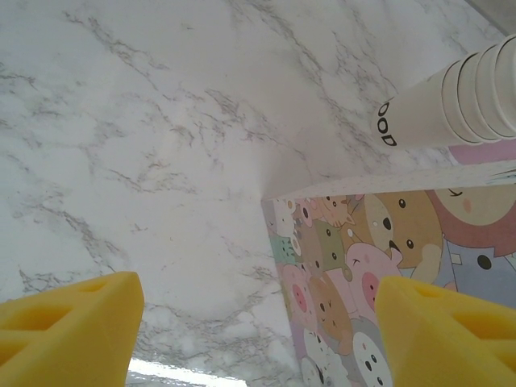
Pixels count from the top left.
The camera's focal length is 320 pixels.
[request] How far must I translate sideways so my jaws align with the white paper cup near 409,121 in centimeters?
[reply] right: 16.0 centimetres
[request] Ignoring left-right and up-down, how far ahead of the fingers along the tool axis is the white paper cup near 409,121 in centimeters?
[reply] roughly 26.9 centimetres
